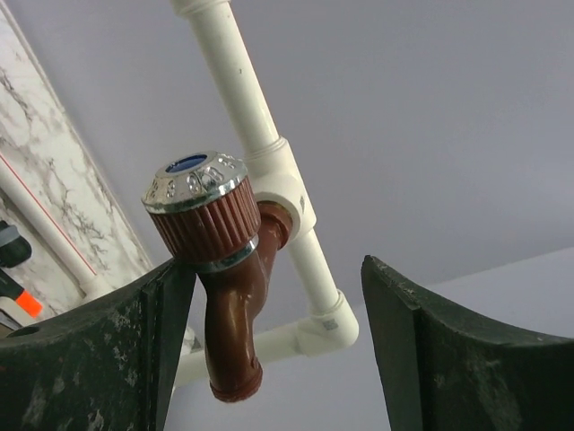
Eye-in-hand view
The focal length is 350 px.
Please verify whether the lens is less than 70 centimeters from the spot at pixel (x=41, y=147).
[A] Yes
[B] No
[A] Yes

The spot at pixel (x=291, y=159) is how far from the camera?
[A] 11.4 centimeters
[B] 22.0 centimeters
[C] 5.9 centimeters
[B] 22.0 centimeters

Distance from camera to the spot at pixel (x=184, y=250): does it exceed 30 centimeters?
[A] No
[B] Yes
[A] No

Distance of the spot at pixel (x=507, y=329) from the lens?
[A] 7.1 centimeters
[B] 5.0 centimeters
[A] 7.1 centimeters

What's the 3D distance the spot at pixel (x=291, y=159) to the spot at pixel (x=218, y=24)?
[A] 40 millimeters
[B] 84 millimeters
[B] 84 millimeters

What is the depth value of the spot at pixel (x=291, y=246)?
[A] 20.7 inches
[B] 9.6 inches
[B] 9.6 inches

